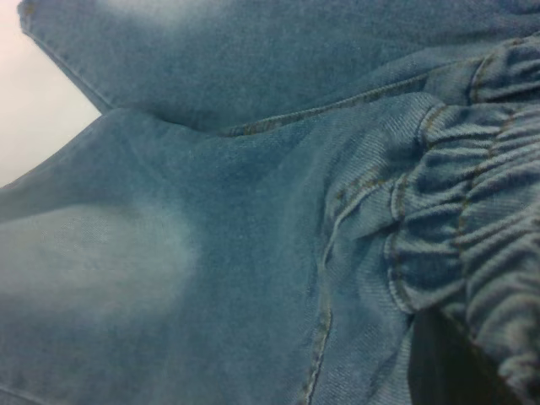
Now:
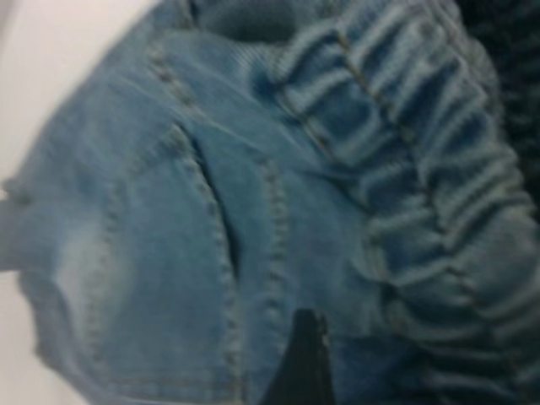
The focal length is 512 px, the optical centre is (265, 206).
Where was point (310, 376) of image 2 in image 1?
on the gripper
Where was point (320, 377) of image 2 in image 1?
on the gripper
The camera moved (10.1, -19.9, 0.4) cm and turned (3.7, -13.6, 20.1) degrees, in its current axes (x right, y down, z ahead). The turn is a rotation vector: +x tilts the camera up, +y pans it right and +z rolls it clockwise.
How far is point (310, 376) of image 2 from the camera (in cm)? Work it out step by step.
Same point in image 1: it moves with the camera, so can't triangulate
Estimated depth ~ 9.3 cm
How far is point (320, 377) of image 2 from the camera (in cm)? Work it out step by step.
Same point in image 1: it moves with the camera, so can't triangulate
Estimated depth ~ 9.4 cm
